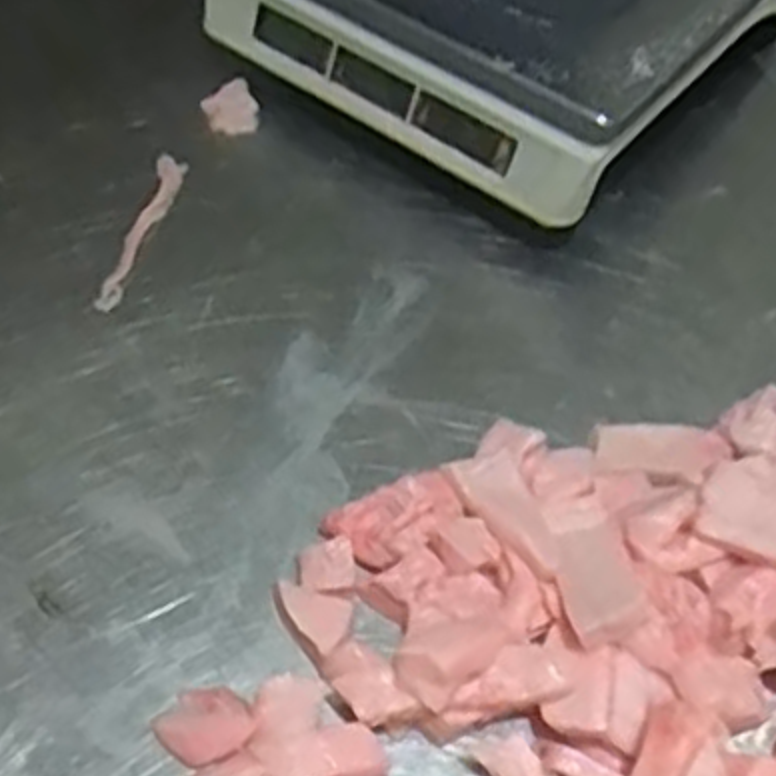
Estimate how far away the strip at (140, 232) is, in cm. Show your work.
Opposite edges: (176, 159), (107, 312)
Real span ≈ 11.6 cm
Span in pixels = √((176 - 107)² + (312 - 159)²) = 168 px
Focal length ≈ 1130 px
Depth = focal length · real span / span in pixels = 1130 · 11.6 / 168 = 78.0 cm
